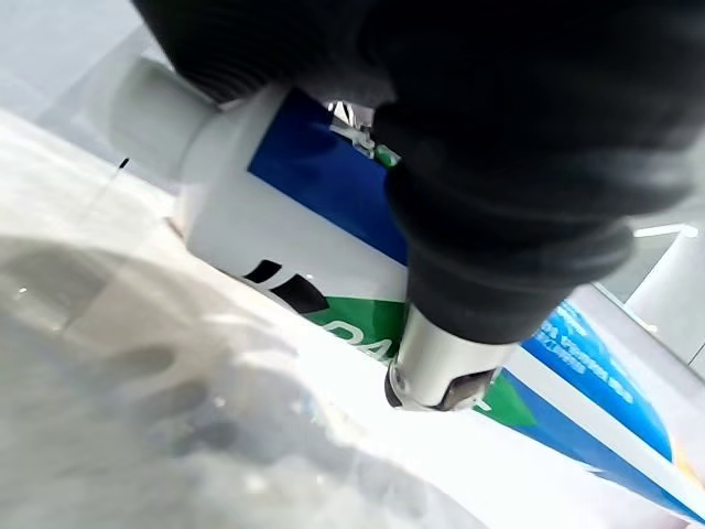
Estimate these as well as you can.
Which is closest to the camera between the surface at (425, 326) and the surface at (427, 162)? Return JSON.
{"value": "surface at (427, 162)"}
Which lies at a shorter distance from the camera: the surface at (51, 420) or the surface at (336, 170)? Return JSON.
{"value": "surface at (336, 170)"}
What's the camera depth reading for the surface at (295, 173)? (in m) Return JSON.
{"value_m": 0.074}
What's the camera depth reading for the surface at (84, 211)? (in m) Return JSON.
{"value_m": 0.191}
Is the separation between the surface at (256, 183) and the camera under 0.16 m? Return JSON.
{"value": true}
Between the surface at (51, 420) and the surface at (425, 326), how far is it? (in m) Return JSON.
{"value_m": 0.133}
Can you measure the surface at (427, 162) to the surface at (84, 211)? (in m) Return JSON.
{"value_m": 0.215}
